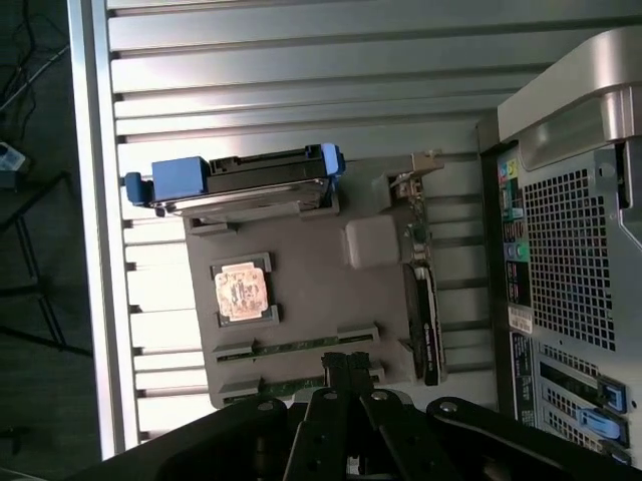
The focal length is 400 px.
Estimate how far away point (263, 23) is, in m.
0.370
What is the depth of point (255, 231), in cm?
36.0
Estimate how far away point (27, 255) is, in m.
1.112
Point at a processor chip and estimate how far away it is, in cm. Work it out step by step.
Location: (242, 291)
Opposite edges: (237, 263), (245, 320)
Span in the image = sqrt((245 - 237)^2 + (320 - 263)^2) = 58 px
Actual span ≈ 5.0 cm
Distance = focal length * actual span / span in the image = 400 * 5.0 / 58 = 34.5 cm
